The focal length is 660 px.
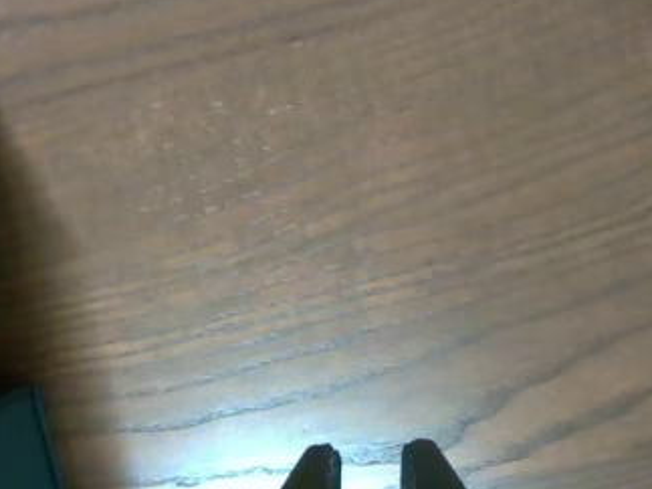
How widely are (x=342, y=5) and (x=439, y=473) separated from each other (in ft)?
0.723

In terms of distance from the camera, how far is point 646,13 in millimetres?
240

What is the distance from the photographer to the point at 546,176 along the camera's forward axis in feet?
0.824

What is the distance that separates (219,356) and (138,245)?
5.9 centimetres

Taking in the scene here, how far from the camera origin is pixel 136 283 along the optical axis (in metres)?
0.288

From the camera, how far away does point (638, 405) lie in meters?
0.250

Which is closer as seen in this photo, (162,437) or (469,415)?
(469,415)

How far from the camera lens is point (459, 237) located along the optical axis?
0.259 metres

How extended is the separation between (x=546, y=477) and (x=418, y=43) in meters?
0.181

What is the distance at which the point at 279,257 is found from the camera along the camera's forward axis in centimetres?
27.5

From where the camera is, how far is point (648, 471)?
250mm

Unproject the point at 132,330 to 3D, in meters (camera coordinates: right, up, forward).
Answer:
(-0.084, -0.037, 0.290)

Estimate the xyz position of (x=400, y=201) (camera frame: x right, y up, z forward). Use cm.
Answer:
(3.0, 1.7, 26.3)

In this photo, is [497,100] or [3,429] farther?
[3,429]

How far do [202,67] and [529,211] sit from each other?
0.478ft

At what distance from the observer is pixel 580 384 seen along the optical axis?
0.832ft

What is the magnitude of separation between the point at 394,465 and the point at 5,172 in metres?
0.212

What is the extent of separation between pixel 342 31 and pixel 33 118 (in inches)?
5.53

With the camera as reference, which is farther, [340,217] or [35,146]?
[35,146]

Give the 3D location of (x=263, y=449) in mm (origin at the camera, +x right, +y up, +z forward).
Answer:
(-26, -88, 282)

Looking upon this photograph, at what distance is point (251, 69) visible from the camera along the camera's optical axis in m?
0.272
